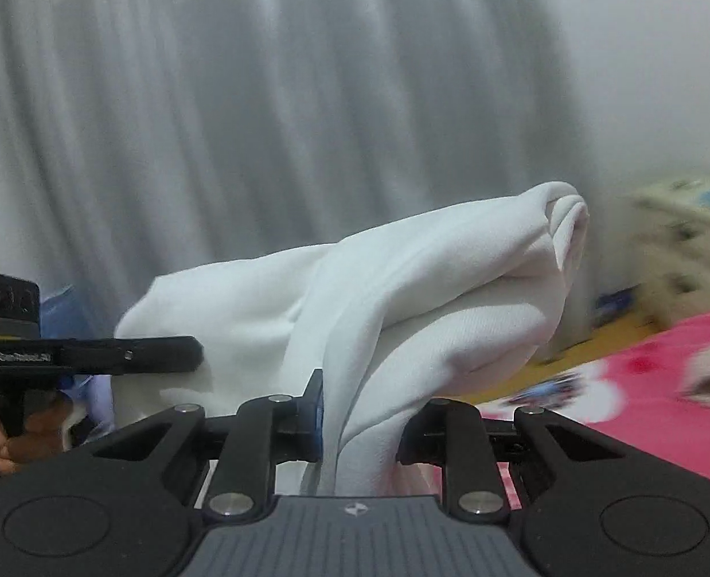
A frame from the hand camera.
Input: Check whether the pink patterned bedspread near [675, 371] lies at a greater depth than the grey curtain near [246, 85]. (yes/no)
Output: no
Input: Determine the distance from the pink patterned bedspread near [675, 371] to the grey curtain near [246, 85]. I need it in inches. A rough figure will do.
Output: 52in
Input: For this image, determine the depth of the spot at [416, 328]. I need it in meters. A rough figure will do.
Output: 0.10m
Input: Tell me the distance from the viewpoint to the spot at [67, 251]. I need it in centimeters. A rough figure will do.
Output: 131cm
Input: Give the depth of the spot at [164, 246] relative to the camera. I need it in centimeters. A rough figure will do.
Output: 133cm
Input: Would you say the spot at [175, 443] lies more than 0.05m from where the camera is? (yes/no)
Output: yes
